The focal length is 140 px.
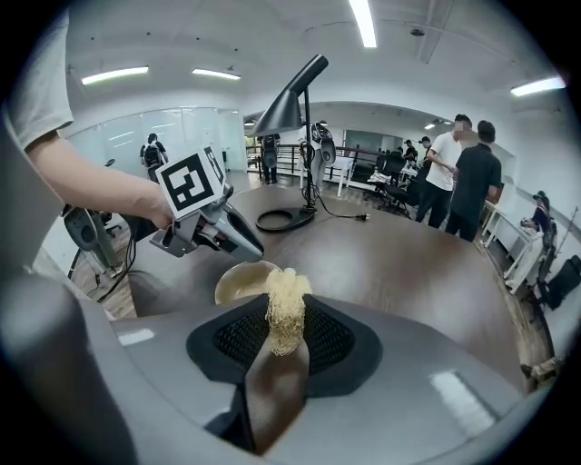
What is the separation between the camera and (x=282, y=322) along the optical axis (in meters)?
0.093

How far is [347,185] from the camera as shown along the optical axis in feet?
10.709

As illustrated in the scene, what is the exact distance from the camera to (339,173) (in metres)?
3.450

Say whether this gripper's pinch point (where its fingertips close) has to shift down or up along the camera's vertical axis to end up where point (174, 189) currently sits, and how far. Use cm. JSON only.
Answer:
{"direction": "up", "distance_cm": 9.7}

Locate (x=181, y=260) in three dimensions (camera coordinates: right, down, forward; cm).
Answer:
(-28.9, 8.5, 30.9)

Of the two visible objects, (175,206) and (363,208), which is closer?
(175,206)

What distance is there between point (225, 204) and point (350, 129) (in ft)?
15.225

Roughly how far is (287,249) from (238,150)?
526.0 cm

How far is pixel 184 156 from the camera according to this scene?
11.9 cm

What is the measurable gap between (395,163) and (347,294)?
322.4 centimetres

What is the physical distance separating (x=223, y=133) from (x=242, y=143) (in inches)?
32.48

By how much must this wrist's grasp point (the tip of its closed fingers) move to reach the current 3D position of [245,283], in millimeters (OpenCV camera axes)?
(-75, 52, 139)

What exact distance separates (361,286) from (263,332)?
0.242 m

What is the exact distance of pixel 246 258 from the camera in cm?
21.7

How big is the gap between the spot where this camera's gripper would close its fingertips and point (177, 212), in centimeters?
14.5

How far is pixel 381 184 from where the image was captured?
2.277m

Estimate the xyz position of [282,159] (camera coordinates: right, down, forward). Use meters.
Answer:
(-0.188, -2.197, 4.081)

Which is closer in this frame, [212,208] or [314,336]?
[314,336]

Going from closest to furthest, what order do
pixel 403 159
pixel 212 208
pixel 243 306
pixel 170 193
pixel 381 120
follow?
pixel 243 306 → pixel 170 193 → pixel 212 208 → pixel 403 159 → pixel 381 120

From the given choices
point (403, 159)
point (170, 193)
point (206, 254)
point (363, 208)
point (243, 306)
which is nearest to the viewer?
point (243, 306)

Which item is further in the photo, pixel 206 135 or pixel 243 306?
pixel 206 135

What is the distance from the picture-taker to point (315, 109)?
3317 mm

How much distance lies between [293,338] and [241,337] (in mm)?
50

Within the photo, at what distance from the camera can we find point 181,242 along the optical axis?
173mm

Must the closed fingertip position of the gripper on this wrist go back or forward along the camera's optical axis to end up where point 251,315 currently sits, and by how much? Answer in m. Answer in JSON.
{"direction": "back", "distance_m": 0.031}

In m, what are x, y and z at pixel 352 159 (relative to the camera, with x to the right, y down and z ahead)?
(1.472, -1.595, 2.800)

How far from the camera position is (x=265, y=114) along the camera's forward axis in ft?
0.946
